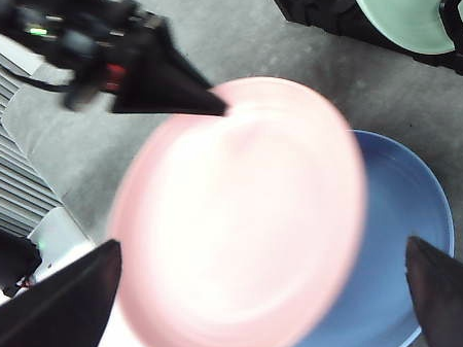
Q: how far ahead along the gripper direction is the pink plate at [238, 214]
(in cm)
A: 19.1cm
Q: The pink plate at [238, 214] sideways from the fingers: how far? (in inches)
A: Left by 0.7in
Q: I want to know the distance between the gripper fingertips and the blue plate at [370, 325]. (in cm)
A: 23.6cm
